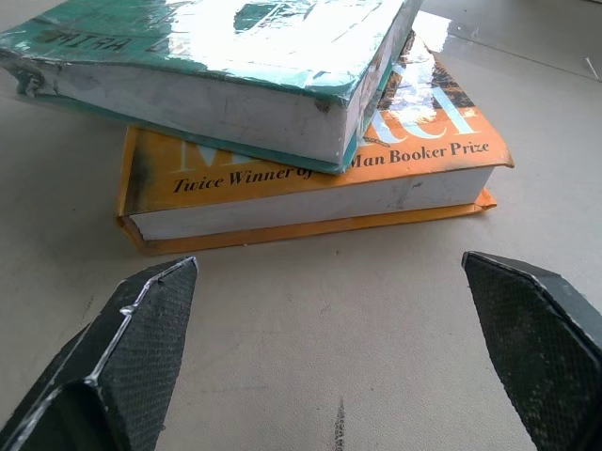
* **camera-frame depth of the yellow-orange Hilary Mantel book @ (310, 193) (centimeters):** 15
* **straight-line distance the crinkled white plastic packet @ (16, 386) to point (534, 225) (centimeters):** No crinkled white plastic packet visible.
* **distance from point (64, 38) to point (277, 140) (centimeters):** 12
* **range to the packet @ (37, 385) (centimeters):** Not in this picture.
